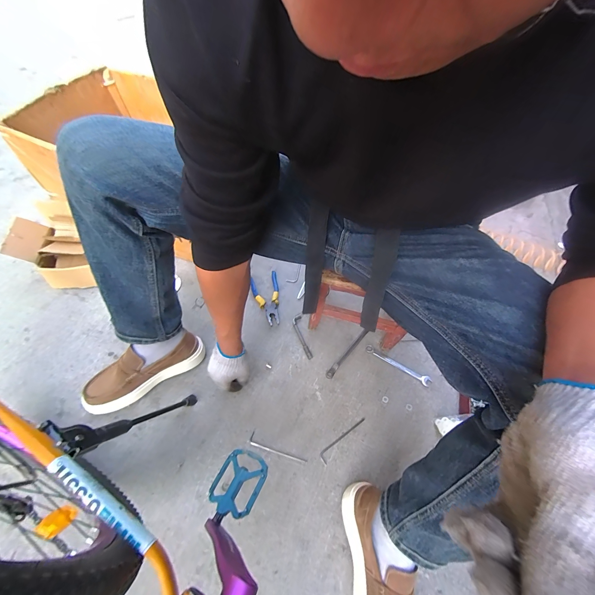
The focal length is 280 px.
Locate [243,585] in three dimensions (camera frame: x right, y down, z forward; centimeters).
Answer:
(-6.1, 33.1, 31.0)

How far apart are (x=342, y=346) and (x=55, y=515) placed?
61.8 centimetres

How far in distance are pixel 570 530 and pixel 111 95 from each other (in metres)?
1.389

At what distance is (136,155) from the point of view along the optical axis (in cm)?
37.2

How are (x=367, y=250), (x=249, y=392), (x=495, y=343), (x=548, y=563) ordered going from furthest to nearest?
(x=249, y=392), (x=367, y=250), (x=495, y=343), (x=548, y=563)

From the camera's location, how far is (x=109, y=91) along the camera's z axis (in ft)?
3.155

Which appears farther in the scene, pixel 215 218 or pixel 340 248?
pixel 340 248

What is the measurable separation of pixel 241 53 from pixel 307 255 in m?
0.294

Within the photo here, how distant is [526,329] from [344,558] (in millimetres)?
556

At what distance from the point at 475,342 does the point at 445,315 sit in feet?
0.148

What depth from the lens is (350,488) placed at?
0.555 metres

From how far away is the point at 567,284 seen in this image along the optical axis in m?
0.270

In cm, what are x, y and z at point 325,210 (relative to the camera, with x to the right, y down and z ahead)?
(4.3, -13.0, 41.7)

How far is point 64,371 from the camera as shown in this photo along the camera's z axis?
27.84 inches

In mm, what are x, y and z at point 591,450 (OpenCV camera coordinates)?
(157, 81, 140)

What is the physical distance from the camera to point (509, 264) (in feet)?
1.140

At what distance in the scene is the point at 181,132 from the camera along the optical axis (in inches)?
11.20

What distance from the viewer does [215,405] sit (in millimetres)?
675

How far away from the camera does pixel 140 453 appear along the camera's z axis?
2.039 ft

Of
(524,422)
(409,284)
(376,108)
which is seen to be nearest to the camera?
(524,422)

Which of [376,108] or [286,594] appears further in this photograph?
[286,594]

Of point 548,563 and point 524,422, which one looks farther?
point 524,422

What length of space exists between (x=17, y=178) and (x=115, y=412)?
3.314 ft
